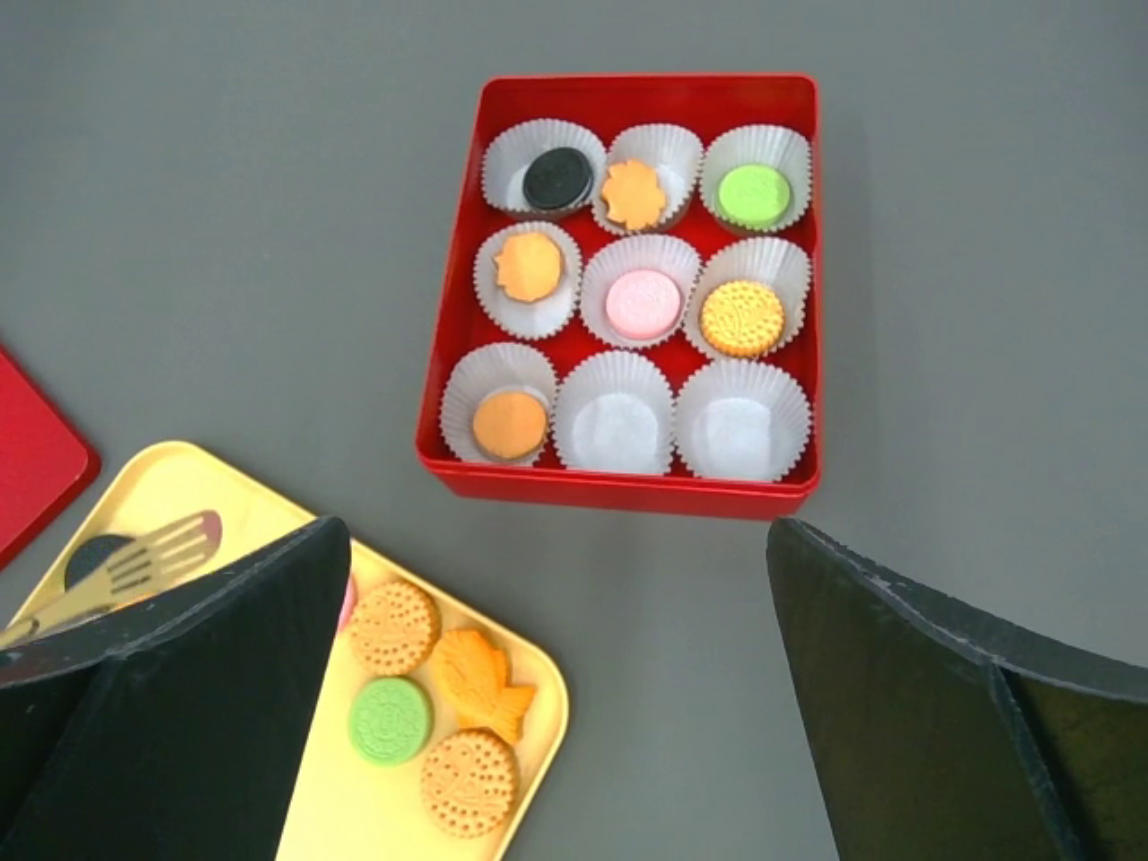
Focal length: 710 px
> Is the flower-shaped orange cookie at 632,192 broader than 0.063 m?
no
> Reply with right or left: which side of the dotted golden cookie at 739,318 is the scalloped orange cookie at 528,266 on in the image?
left
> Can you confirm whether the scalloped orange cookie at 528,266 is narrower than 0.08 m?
yes
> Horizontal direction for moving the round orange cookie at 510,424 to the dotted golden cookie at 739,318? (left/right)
right
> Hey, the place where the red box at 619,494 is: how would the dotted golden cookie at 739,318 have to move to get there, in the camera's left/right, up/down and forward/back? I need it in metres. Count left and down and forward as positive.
[0.07, 0.10, -0.04]
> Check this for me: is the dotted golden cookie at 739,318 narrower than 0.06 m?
yes
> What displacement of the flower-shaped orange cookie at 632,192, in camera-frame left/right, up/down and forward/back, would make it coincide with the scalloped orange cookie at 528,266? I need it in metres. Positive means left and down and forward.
[0.06, 0.05, -0.01]
